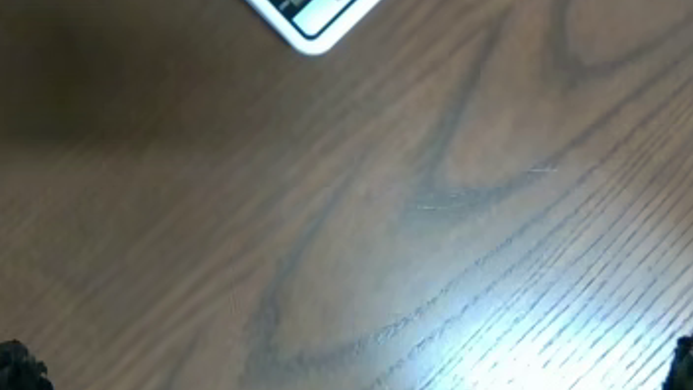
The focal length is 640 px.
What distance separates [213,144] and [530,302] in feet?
0.57

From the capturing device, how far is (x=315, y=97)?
0.31 m

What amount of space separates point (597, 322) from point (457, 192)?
9.5 centimetres

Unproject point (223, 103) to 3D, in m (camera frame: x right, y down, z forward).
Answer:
(-0.059, -0.044, 0.309)

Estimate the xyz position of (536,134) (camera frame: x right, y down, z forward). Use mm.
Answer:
(95, -30, 316)

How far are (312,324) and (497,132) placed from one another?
13.0cm

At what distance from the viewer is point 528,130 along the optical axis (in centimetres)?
31.6

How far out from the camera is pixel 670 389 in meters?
0.10

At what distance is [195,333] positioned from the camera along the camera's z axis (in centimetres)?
30.8

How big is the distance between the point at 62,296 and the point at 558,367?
0.24 m

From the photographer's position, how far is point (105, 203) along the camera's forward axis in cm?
30.6

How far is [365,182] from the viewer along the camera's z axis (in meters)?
0.31

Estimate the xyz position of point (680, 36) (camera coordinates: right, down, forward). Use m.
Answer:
(0.172, -0.081, 0.320)

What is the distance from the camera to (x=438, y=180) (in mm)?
314

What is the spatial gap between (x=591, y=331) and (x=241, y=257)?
0.18m

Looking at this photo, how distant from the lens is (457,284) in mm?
314

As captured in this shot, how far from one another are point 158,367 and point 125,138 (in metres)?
0.11

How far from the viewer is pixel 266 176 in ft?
1.02
